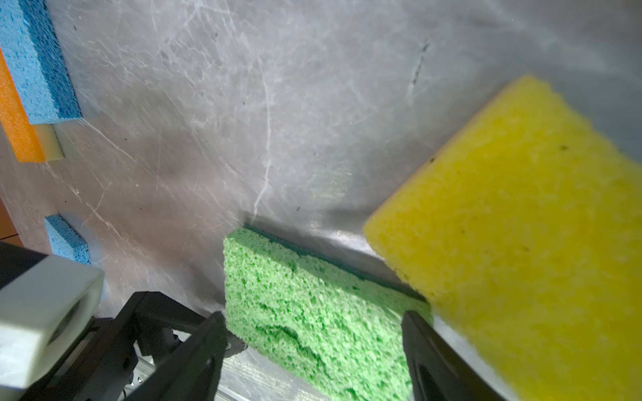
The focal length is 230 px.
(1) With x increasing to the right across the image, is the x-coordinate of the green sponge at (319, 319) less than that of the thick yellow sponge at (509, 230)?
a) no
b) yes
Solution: b)
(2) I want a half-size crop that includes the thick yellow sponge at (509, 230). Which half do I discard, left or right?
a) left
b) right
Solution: a)
